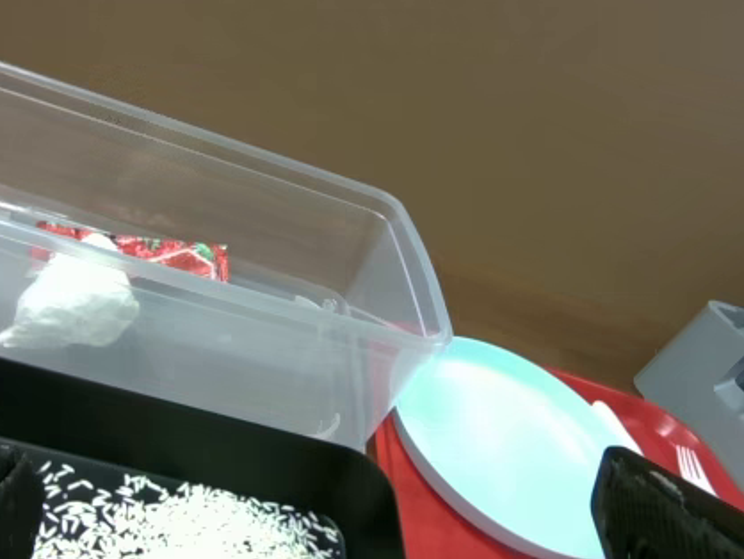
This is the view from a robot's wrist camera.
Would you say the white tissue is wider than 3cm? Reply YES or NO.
YES

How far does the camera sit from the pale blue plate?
39.5cm

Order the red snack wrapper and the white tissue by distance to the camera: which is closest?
The white tissue

